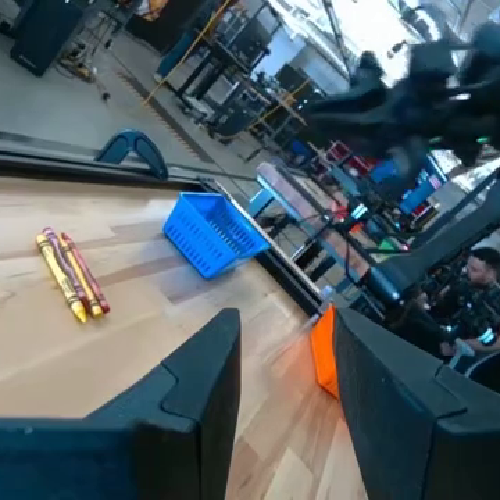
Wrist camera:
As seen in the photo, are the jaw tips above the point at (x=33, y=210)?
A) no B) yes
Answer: A) no
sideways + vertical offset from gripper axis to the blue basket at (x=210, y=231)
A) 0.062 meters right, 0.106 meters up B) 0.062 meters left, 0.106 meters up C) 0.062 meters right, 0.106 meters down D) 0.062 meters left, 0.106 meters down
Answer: D) 0.062 meters left, 0.106 meters down
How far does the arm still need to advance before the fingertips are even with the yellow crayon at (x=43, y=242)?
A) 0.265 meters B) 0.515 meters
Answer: A) 0.265 meters
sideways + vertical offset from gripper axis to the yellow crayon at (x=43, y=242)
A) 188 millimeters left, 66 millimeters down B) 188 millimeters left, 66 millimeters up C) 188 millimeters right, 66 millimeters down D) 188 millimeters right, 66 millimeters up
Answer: A) 188 millimeters left, 66 millimeters down
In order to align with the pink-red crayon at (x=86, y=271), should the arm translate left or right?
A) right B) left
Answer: B) left
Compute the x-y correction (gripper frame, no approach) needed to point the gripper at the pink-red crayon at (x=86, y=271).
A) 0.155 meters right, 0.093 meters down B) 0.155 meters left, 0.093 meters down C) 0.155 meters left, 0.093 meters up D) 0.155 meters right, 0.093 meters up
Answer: B) 0.155 meters left, 0.093 meters down
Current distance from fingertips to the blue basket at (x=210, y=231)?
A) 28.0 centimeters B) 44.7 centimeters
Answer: B) 44.7 centimeters
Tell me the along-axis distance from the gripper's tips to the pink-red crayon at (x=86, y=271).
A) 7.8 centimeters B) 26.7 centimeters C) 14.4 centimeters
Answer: B) 26.7 centimeters
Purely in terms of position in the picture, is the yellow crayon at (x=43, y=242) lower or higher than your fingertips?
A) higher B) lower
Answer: A) higher
